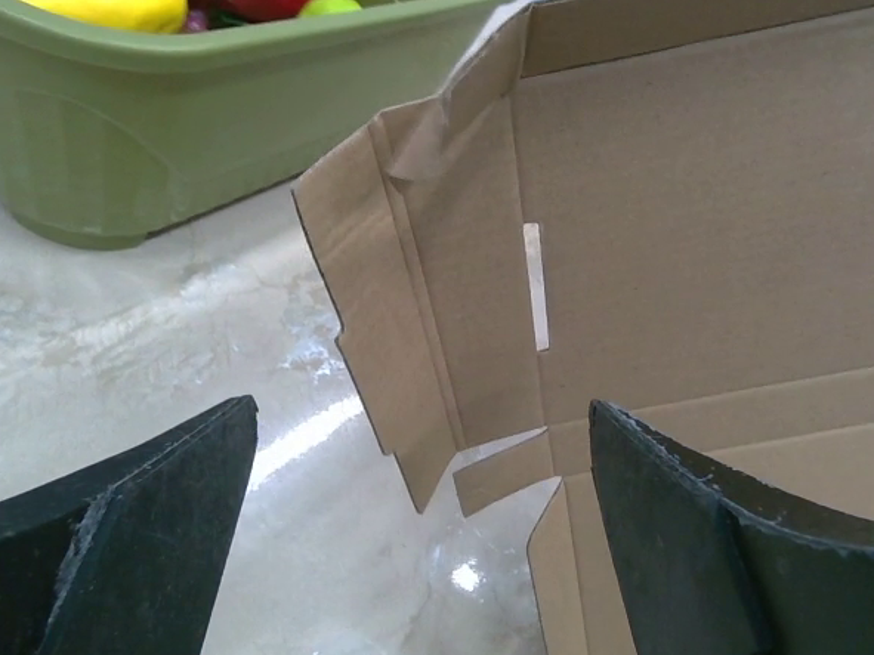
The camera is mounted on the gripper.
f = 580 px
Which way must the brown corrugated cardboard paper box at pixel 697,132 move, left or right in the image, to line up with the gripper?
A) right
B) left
B
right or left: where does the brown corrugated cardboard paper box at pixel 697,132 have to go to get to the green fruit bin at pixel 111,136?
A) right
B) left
B
